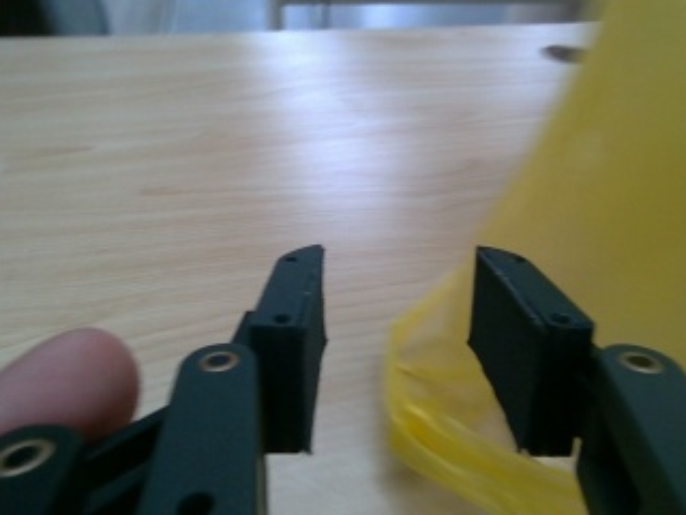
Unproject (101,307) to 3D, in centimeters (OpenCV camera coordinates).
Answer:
(-11.0, 2.3, 21.5)

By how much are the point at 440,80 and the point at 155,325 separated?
12.17 inches

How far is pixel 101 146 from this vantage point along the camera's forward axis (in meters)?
0.303

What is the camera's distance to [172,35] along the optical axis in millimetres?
434

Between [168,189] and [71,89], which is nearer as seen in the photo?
[168,189]

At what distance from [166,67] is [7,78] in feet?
0.380

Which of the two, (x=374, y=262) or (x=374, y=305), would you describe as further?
(x=374, y=262)

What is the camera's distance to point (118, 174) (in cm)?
28.3

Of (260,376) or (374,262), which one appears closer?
(260,376)

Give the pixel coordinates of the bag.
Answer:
(676, 202)

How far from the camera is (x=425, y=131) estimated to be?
13.12 inches

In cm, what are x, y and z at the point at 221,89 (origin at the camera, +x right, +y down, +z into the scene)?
(-9.5, -13.2, 36.6)

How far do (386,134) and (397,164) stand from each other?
0.037 m

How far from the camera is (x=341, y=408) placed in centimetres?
18.5

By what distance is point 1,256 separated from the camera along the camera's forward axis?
9.19 inches

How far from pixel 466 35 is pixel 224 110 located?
280mm

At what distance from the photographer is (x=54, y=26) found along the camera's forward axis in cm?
118.0

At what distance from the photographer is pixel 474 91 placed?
0.385 metres
